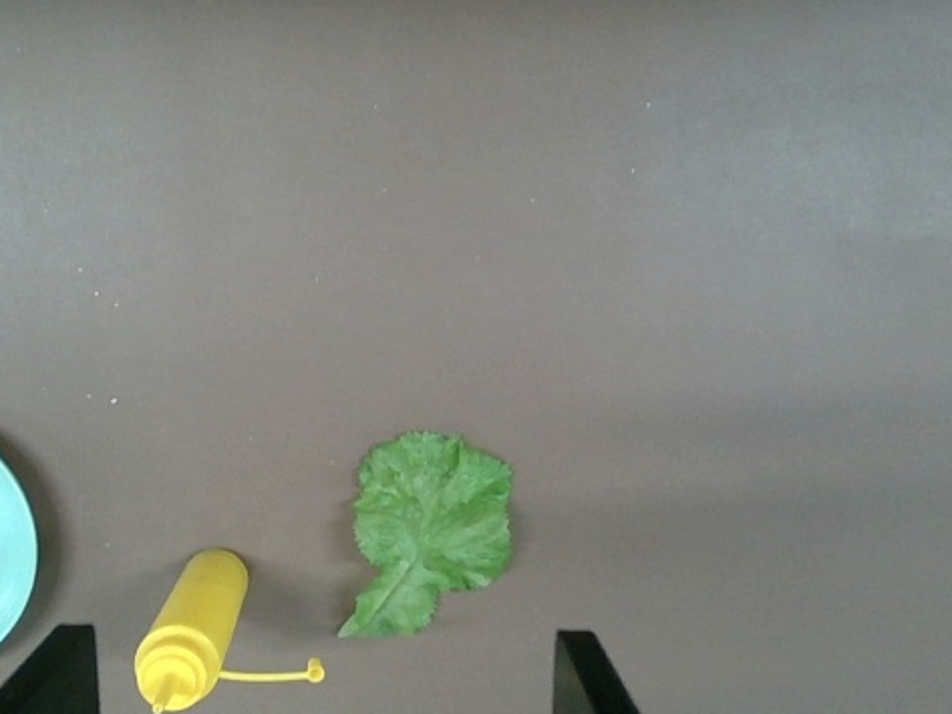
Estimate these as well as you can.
- Relative to the yellow squeeze bottle at (182, 652), is the camera's pointing error a rightward one?
- Yes
- Seen from the wrist camera, if a straight sideways move brings the gripper against the yellow squeeze bottle at (182, 652), which side of the yellow squeeze bottle at (182, 652), right or left, stays untouched?
- Left
